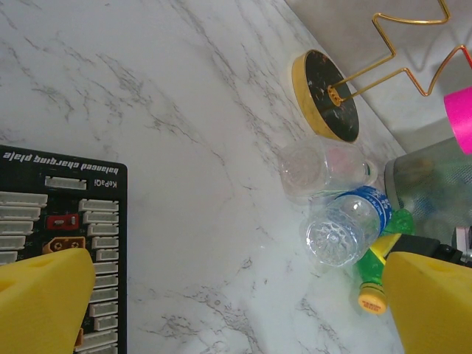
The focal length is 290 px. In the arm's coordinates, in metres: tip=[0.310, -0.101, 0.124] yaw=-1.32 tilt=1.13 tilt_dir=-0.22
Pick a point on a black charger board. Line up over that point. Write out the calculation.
Black charger board: at (67, 222)
Where the gripper would land: (118, 279)
Error right in the image ≈ -0.033 m
Error up in the image ≈ 0.026 m
Image right, in the arm's axes = (cos(yaw), sin(yaw)) = (cos(-1.32), sin(-1.32)) = (0.248, -0.969)
Image up, in the arm's axes = (-sin(yaw), cos(yaw)) = (0.969, 0.248)
Move = error right × image right + error up × image up = -0.033 × (0.248, -0.969) + 0.026 × (0.969, 0.248) = (0.017, 0.038) m
Target = tip + move = (0.310, -0.101) + (0.017, 0.038) = (0.327, -0.063) m
Distance to move = √(0.017² + 0.038²) = 0.042 m
Lined up already (within 0.02 m)? 0.042 ≥ 0.02, so no
